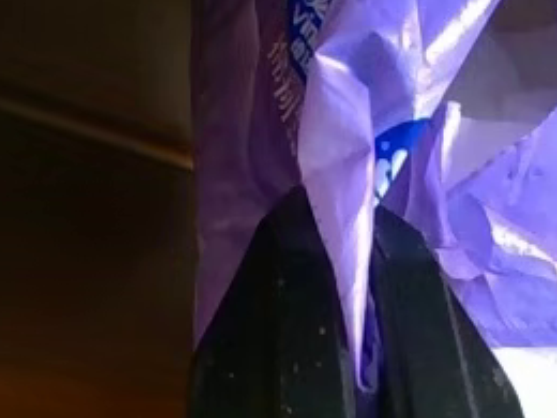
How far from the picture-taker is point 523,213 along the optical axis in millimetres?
124

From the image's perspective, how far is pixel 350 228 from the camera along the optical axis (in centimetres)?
8.0

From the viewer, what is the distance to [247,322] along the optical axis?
7.8 centimetres

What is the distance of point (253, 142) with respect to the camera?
0.11 meters

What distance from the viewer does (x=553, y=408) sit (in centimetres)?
10.0

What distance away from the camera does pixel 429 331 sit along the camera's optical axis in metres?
0.08

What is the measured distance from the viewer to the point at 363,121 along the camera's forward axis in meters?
0.08

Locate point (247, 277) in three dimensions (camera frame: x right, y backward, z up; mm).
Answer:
(-3, -82, -6)

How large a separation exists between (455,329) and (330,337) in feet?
0.04

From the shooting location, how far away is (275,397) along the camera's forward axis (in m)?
0.07

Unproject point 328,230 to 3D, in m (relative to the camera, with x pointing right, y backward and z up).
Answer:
(0.005, -0.081, -0.002)

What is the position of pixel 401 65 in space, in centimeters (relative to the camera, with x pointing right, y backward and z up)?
(1.2, -8.3, 1.4)

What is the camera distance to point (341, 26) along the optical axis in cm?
8.4
